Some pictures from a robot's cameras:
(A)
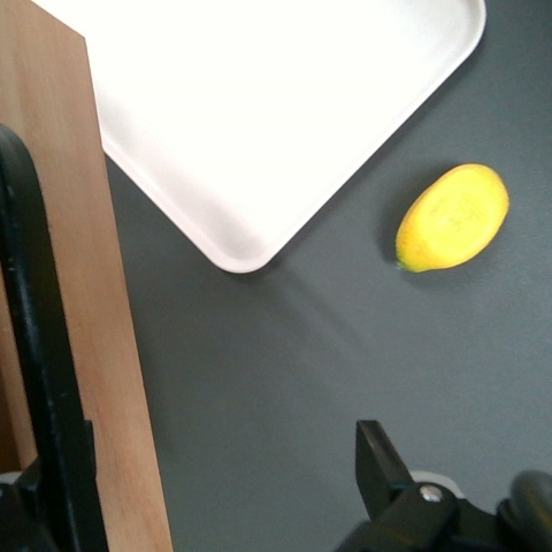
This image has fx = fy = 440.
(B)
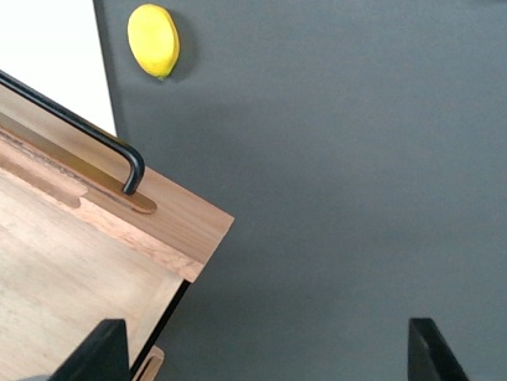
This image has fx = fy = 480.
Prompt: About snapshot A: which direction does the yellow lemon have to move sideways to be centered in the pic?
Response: Left

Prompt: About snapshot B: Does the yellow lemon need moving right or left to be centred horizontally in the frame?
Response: Right

